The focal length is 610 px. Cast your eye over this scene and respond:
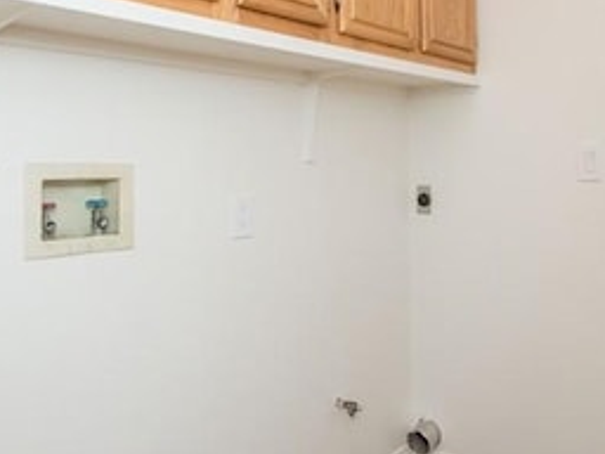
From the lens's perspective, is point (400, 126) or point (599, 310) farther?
point (400, 126)

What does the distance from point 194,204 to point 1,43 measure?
2.02ft

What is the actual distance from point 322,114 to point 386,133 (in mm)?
371

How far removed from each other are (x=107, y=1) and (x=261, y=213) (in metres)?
0.84

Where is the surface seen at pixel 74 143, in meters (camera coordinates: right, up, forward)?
(-0.52, 0.21, 1.44)

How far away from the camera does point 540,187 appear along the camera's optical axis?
2075mm

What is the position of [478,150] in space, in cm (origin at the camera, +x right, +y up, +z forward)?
(67, 30, 221)

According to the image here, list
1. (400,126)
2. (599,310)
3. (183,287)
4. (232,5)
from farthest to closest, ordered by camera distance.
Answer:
1. (400,126)
2. (599,310)
3. (183,287)
4. (232,5)

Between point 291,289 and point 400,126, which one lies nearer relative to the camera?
point 291,289

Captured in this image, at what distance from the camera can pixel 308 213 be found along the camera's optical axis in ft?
6.59

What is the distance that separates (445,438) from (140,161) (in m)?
1.62

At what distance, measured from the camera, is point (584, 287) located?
6.58 ft

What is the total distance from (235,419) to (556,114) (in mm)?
1414

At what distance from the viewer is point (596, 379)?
2024 mm

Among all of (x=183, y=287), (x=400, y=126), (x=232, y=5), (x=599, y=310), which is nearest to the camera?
(x=232, y=5)

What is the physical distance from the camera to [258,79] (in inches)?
71.0

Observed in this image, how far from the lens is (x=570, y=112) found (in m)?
1.96

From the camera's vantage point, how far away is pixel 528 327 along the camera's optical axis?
7.13ft

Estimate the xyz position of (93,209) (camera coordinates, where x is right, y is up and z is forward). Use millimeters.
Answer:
(-493, 55, 1511)

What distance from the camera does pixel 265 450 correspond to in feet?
6.36

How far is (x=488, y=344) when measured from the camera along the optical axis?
2.28 metres

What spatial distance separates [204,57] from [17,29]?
488 millimetres

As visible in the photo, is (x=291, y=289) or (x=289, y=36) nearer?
(x=289, y=36)
